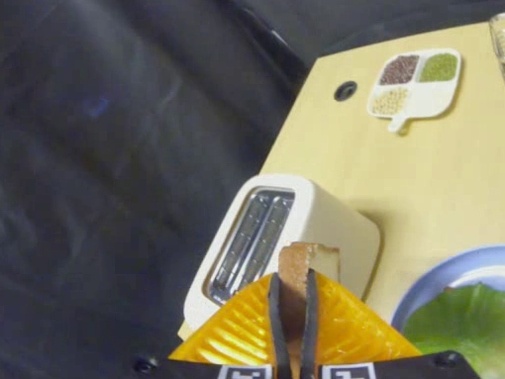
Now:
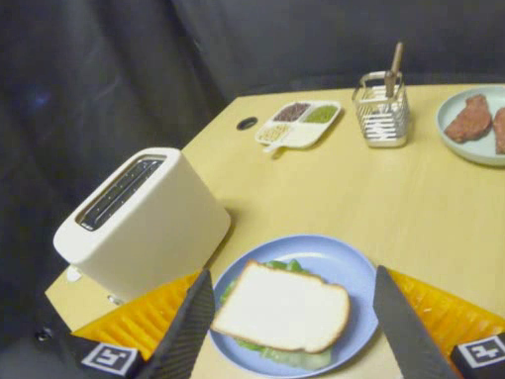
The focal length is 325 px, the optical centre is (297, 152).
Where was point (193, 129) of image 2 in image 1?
[280, 107]
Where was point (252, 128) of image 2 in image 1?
[356, 96]
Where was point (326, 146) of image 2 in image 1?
[461, 110]
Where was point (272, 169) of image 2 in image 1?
[405, 151]
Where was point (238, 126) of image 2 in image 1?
[335, 95]
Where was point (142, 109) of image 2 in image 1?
[213, 100]
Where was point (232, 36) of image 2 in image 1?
out of view
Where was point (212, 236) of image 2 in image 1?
[367, 261]
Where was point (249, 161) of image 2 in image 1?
[369, 143]
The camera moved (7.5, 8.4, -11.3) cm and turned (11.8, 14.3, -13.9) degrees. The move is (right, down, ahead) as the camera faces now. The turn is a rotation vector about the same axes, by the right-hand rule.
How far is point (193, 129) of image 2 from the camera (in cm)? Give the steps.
In image 1: (280, 107)
Lens distortion: too large to triangulate
Depth by eye ≈ 97.7 cm
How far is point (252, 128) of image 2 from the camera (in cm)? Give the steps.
In image 1: (356, 96)
Lens distortion: too large to triangulate
Depth by eye ≈ 77.1 cm
